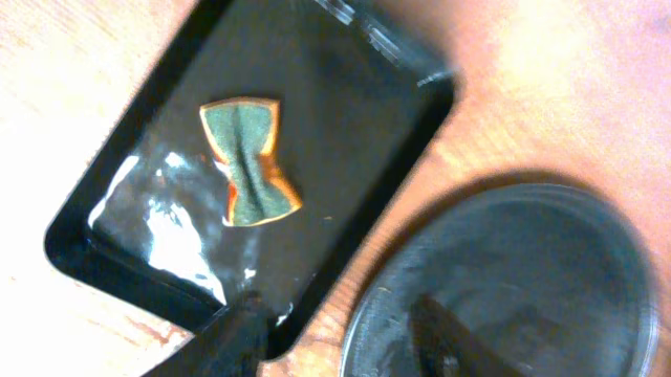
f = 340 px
Input: Tell me the end-effector-frame translation to the small rectangular black tray @ [346, 116].
Output: Right 0.007 metres, then up 0.002 metres, then forward 0.208 metres.
